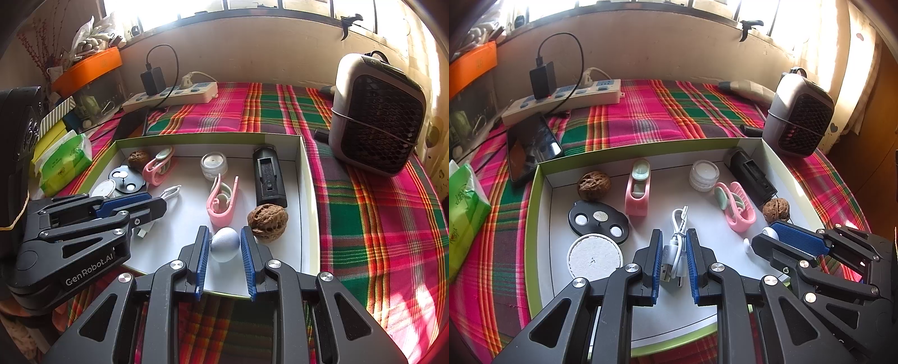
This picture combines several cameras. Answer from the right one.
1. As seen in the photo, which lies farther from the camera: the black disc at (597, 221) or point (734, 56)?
Point (734, 56), I'd say.
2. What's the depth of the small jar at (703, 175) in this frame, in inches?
It's 6.0in away.
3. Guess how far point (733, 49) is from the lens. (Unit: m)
That's 0.349m.
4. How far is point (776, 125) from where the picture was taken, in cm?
Around 19.9cm.
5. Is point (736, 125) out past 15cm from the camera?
Yes
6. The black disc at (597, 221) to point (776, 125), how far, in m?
Close to 0.244m.
